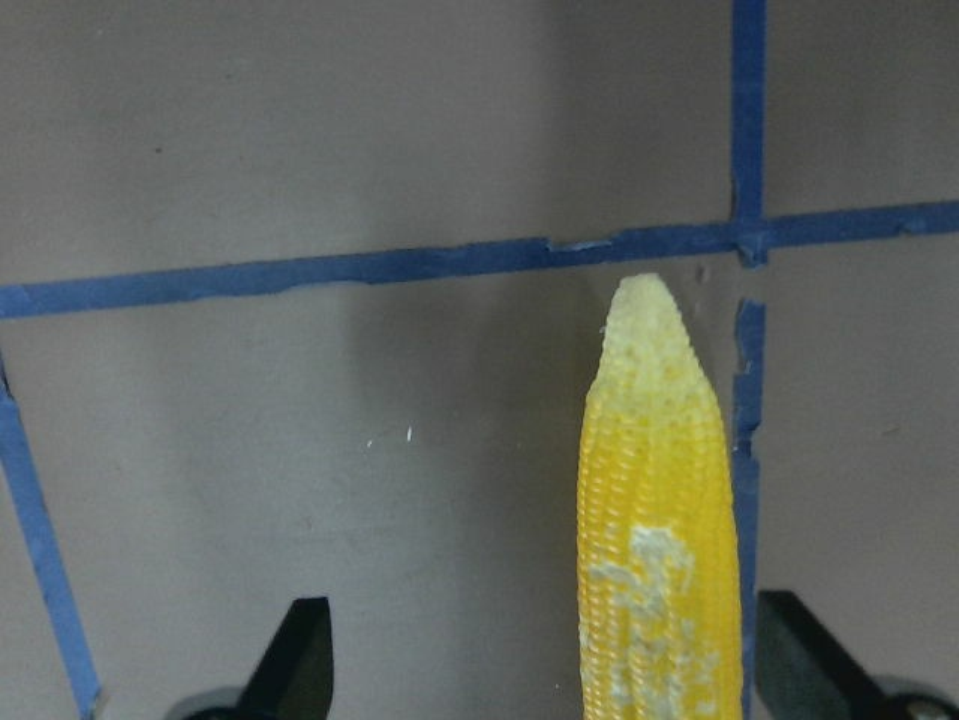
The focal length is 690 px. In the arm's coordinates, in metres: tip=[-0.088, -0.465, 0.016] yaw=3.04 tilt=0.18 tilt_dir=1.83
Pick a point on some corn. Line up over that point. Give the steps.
Corn: at (657, 569)
Where the gripper would land: (517, 521)
Error right in the image ≈ 0.027 m
Error up in the image ≈ 0.012 m (measured parallel to the ground, though from here the point appears below the landing spot)
Image right, in the arm's axes = (cos(yaw), sin(yaw)) = (cos(3.04), sin(3.04)) = (-0.995, 0.101)
Image up, in the arm's axes = (-sin(yaw), cos(yaw)) = (-0.101, -0.995)
Move = error right * image right + error up * image up = 0.027 * (-0.995, 0.101) + 0.012 * (-0.101, -0.995) = (-0.028, -0.009) m
New position = tip + move = (-0.088, -0.465) + (-0.028, -0.009) = (-0.116, -0.474) m
Distance to move = sqrt((-0.028)^2 + (-0.009)^2) = 0.029 m
Already lined up (within 0.02 m)? 0.029 >= 0.02, so no
